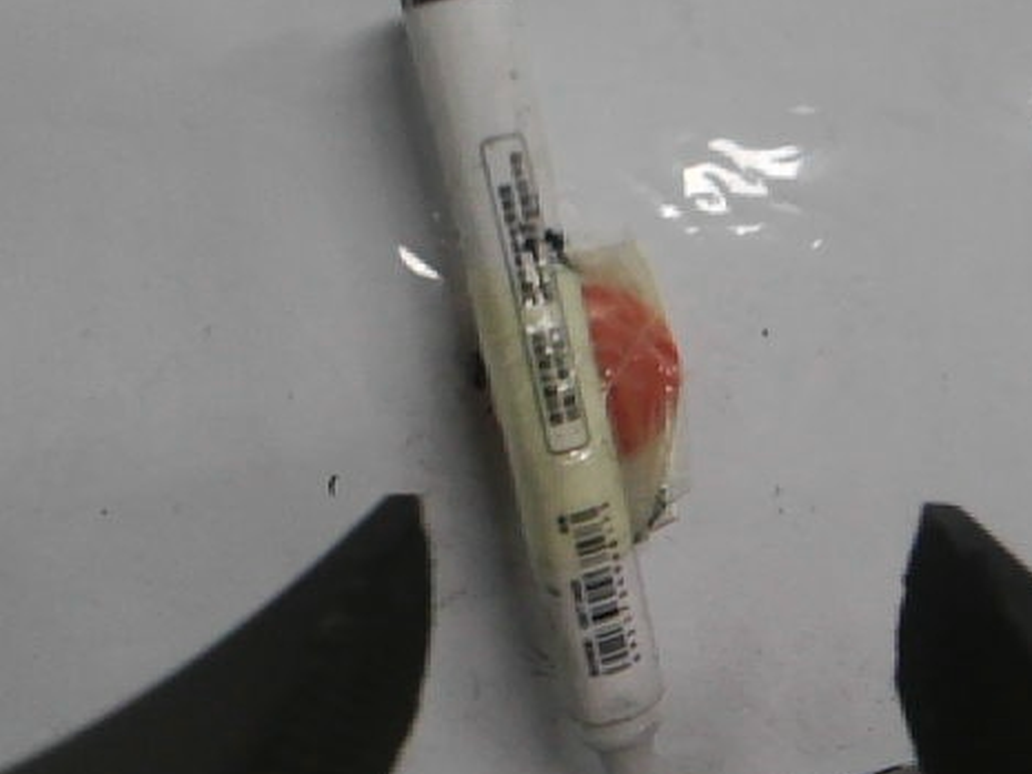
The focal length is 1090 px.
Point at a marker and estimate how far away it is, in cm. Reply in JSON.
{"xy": [458, 5], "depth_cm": 15.1}
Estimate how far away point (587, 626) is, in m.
0.159
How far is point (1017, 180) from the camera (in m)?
0.198
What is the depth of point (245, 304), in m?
0.164
